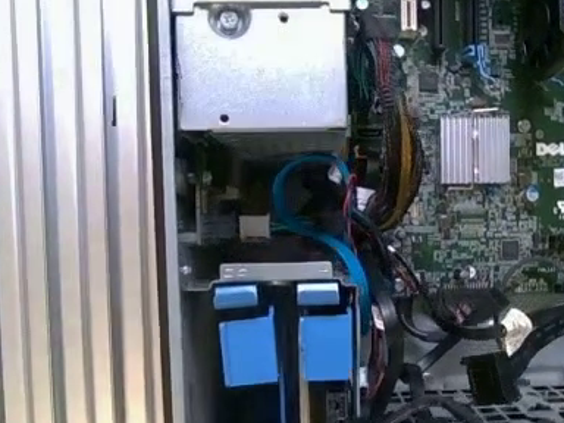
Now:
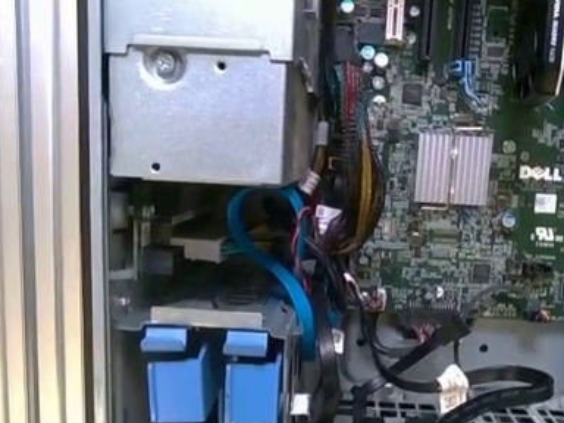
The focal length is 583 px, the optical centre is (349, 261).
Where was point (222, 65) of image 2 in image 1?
[284, 18]
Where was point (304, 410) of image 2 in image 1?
[364, 382]
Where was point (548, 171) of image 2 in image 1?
[563, 146]
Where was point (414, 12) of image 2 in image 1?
[426, 5]
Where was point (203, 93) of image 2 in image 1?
[267, 45]
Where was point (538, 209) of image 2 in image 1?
[557, 183]
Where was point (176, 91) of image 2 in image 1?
[241, 45]
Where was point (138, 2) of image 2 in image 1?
out of view
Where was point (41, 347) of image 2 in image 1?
[70, 367]
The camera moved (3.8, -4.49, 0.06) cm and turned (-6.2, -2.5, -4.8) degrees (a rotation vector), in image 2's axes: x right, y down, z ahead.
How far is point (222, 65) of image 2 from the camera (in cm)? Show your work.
Same point in image 1: (284, 18)
Lens distortion: small
With the camera's turn undone = (284, 18) rotated by (6.2, 2.5, 4.8) degrees = (331, -63)
Parallax in y = -63 - 65 = -128 px
Pixels from centre = -63 - 261 = -324 px
Depth = (focal length · move down - pixels from centre · move ahead) / parallax = (583 · (-4.49) - (-324) · 0.06) / (-128) = (-2617.67 - (-19.44)) / (-128) = -2598.23 / (-128) = 20.3 cm
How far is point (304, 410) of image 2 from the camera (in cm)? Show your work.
Same point in image 1: (364, 382)
Lens distortion: small
With the camera's turn undone = (364, 382) rotated by (6.2, 2.5, 4.8) degrees = (382, 319)
Parallax in y = 319 - 410 = -91 px
Pixels from centre = 319 - 261 = 58 px
Depth = (focal length · move down - pixels from centre · move ahead) / parallax = (583 · (-4.49) - 58 · 0.06) / (-91) = (-2617.67 - 3.48) / (-91) = -2621.15 / (-91) = 28.8 cm
